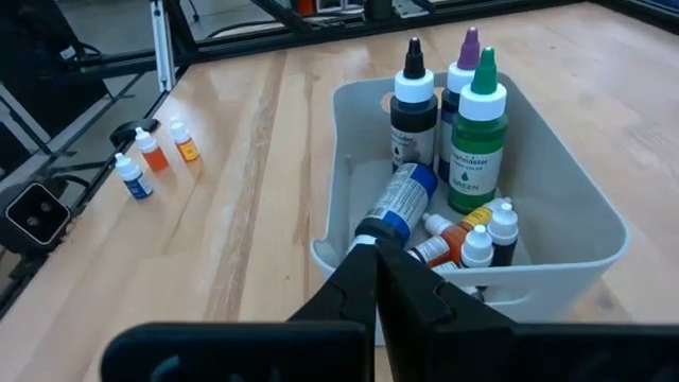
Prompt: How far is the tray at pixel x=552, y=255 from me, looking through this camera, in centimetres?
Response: 20.4 cm.

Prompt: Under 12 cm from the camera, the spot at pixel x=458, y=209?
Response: No.

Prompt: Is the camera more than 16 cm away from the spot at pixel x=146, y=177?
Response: Yes.

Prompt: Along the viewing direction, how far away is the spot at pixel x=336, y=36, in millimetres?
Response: 614 mm.

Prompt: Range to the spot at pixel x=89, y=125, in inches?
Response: 94.6 in.

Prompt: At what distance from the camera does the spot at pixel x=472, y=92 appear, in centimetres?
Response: 21.0 cm.

